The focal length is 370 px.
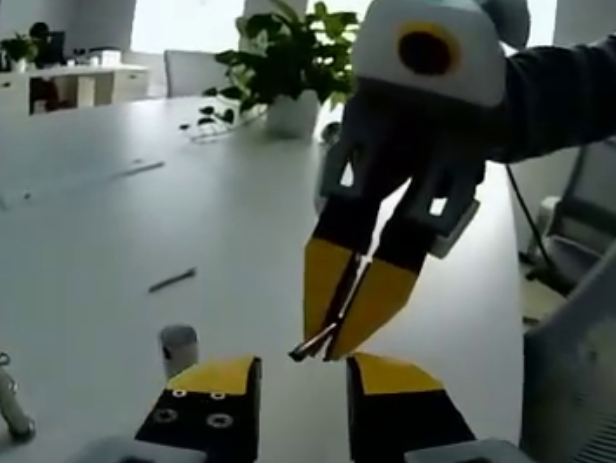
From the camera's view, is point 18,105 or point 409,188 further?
point 18,105

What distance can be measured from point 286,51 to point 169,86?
1008mm

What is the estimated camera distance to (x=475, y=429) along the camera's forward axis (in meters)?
0.211

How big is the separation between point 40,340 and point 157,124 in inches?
30.21

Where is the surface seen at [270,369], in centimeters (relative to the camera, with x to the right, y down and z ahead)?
(-2.5, 9.8, 24.6)

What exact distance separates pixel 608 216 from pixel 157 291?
5.788 ft

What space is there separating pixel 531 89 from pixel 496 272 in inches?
10.52

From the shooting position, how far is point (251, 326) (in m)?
0.284

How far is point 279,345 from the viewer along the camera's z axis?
0.884ft

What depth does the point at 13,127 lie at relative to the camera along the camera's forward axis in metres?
0.666

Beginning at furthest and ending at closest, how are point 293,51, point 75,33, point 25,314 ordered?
1. point 75,33
2. point 293,51
3. point 25,314

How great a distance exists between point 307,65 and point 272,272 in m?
0.628

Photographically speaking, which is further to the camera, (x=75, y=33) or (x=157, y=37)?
(x=75, y=33)

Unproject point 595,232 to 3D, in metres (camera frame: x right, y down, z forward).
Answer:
(1.288, 0.040, 1.280)

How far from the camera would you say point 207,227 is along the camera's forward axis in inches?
16.52

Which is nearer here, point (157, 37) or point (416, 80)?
point (416, 80)

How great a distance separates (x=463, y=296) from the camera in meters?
0.367

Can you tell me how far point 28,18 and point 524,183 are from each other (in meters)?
5.936

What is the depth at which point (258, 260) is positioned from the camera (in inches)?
14.67

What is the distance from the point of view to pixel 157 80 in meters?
3.545

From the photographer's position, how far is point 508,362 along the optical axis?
27.5cm

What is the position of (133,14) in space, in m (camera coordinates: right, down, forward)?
(-2.118, -2.580, 3.520)

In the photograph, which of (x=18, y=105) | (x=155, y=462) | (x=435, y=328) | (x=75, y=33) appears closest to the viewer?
(x=155, y=462)
